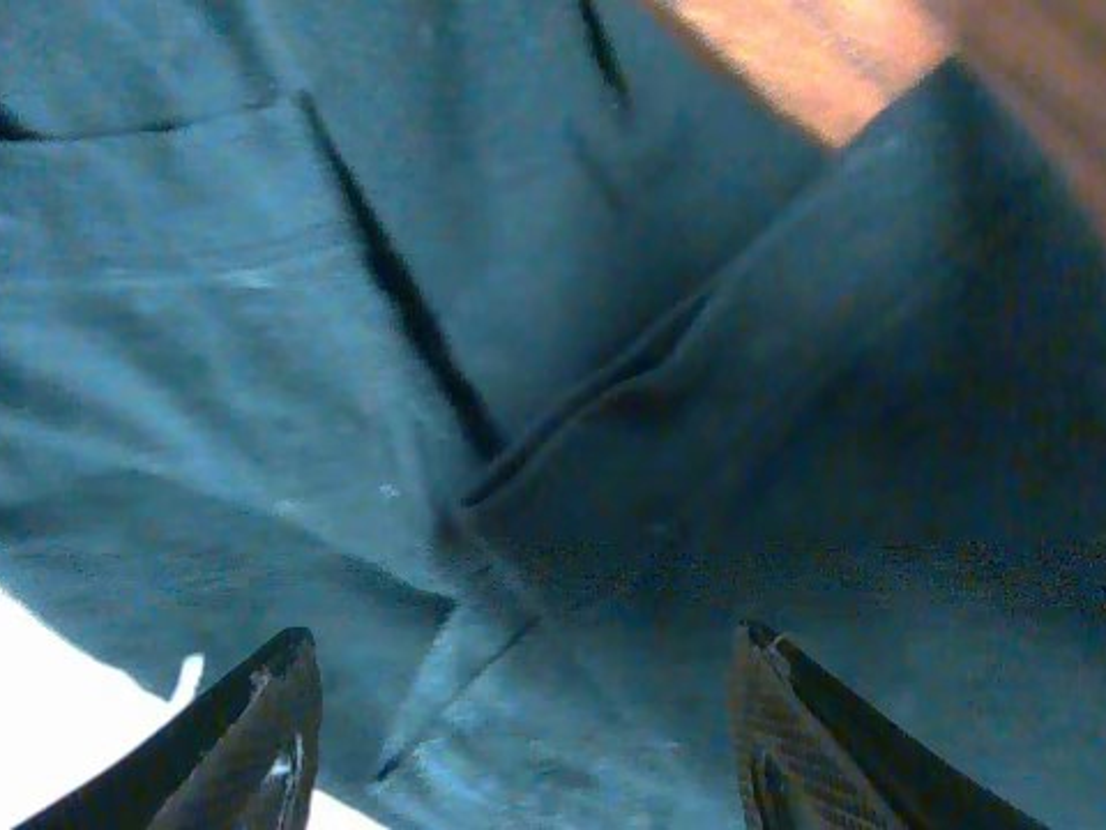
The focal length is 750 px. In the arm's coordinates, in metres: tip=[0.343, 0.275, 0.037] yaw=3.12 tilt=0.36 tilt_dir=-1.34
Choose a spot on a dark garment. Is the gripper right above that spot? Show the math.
Dark garment: at (365, 323)
Where the gripper would land: (540, 581)
Gap right in the picture ≈ -0.032 m
Gap up in the picture ≈ 0.046 m
Picture right, in the arm's axes = (cos(yaw), sin(yaw)) = (cos(3.12), sin(3.12)) = (-1.000, 0.022)
Picture up, in the arm's axes = (-sin(yaw), cos(yaw)) = (-0.022, -1.000)
Move = gap right * picture right + gap up * picture up = -0.032 * (-1.000, 0.022) + 0.046 * (-0.022, -1.000) = (0.031, -0.047) m
Goal = tip + move = (0.343, 0.275) + (0.031, -0.047) = (0.374, 0.228) m
Length of the move = sqrt(0.031^2 + (-0.047)^2) = 0.056 m
Lined up (within 0.02 m)? 0.056 >= 0.02, so no
